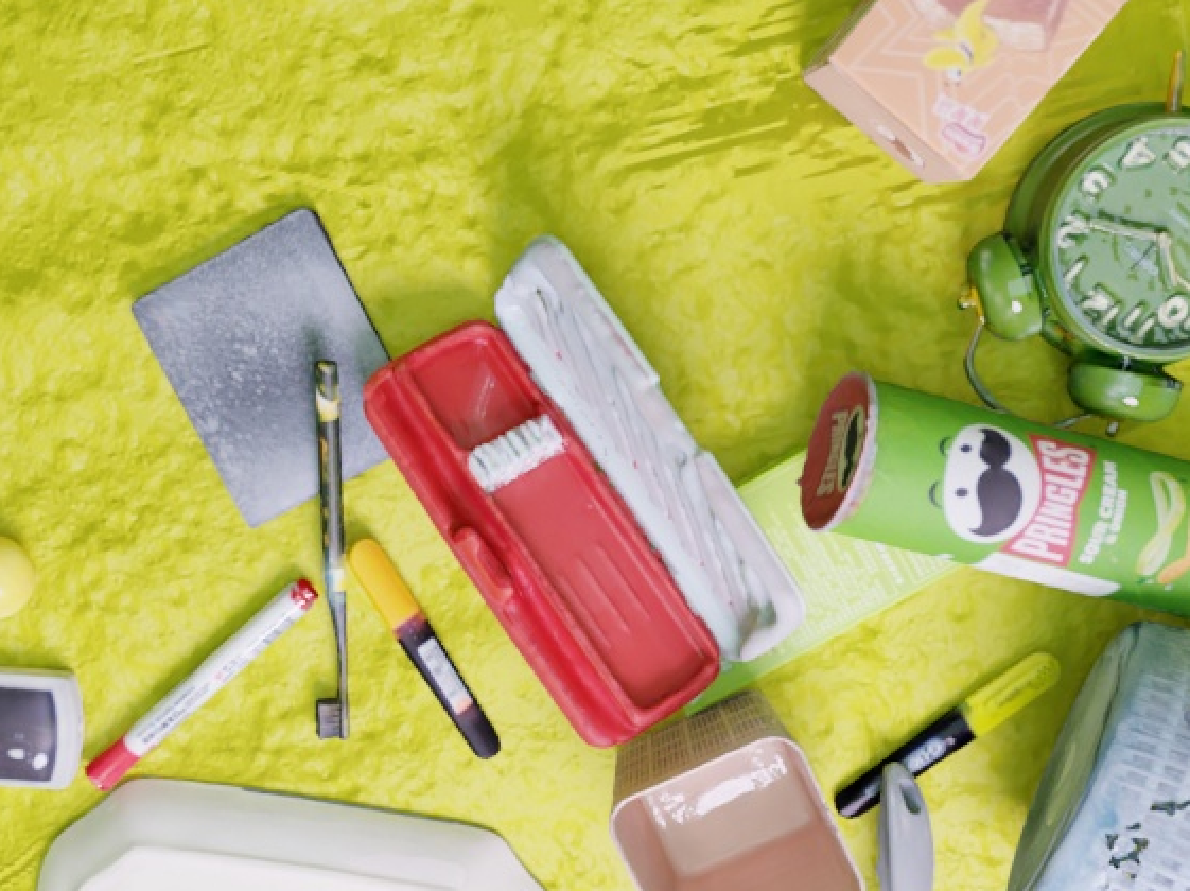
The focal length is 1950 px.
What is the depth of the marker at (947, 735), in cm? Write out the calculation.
Edges: (834, 808), (1057, 659)
Real size across the view ≈ 12.6 cm
Size in pixels = sqrt((1057 - 834)^2 + (808 - 659)^2) = 268 px
Distance = focal length * real size / size in pixels = 1950 * 12.6 / 268 = 91.7 cm
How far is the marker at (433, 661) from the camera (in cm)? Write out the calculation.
Edges: (356, 542), (494, 756)
Real size across the view ≈ 12.1 cm
Size in pixels = sqrt((494 - 356)^2 + (756 - 542)^2) = 255 px
Distance = focal length * real size / size in pixels = 1950 * 12.1 / 255 = 92.5 cm
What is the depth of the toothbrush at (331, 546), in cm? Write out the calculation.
Edges: (328, 360), (333, 740)
Real size across the view ≈ 17.7 cm
Size in pixels = sqrt((333 - 328)^2 + (740 - 360)^2) = 380 px
Distance = focal length * real size / size in pixels = 1950 * 17.7 / 380 = 90.8 cm
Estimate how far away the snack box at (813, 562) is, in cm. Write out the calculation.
Edges: (694, 706), (952, 563)
Real size across the view ≈ 13.6 cm
Size in pixels = sqrt((952 - 694)^2 + (706 - 563)^2) = 295 px
Distance = focal length * real size / size in pixels = 1950 * 13.6 / 295 = 89.9 cm
